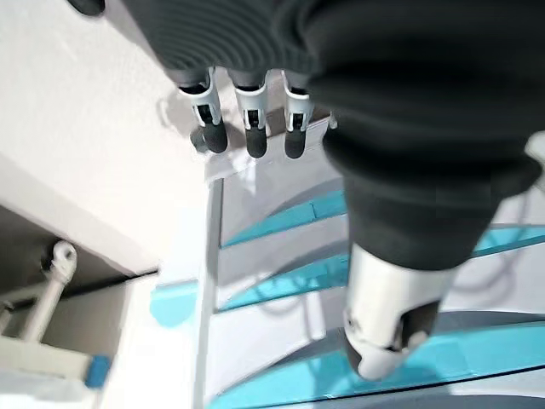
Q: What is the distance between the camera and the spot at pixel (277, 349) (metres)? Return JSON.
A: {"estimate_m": 0.282}
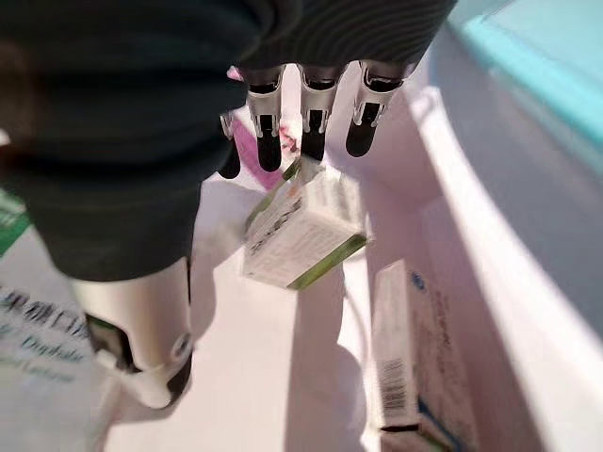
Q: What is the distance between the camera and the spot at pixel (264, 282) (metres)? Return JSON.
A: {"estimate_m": 0.161}
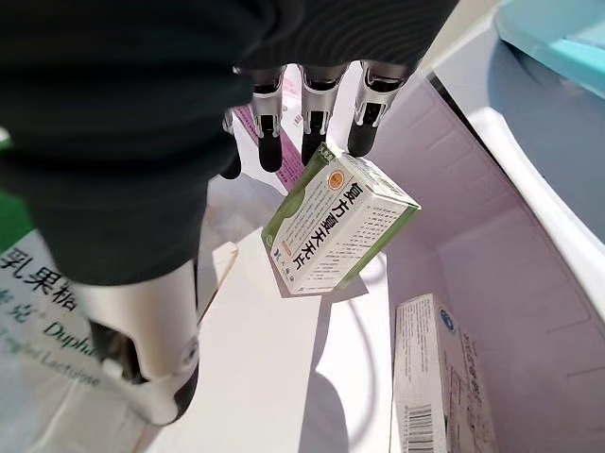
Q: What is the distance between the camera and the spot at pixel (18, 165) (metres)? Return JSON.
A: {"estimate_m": 0.041}
